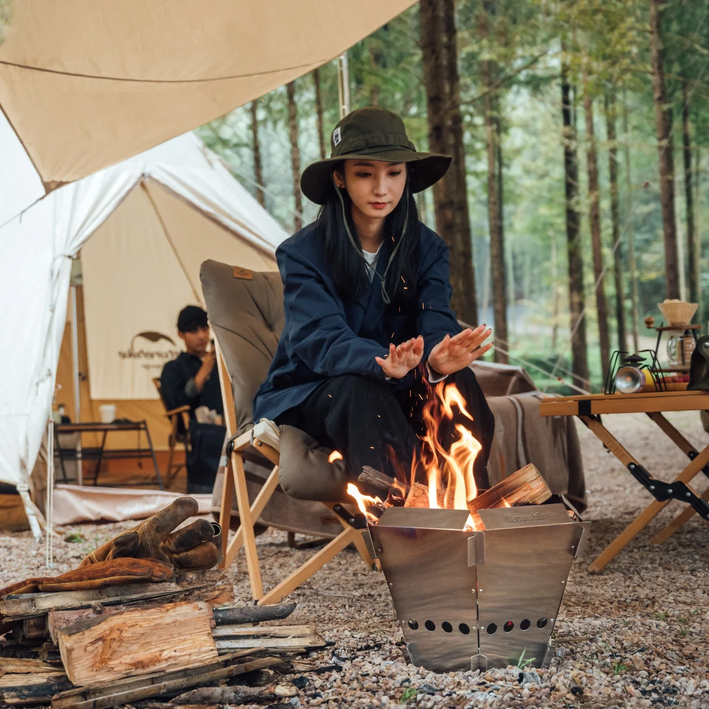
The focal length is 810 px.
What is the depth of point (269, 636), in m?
1.768
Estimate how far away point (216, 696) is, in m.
1.533
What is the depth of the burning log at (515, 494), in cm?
175.2
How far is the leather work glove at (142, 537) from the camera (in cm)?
194.0
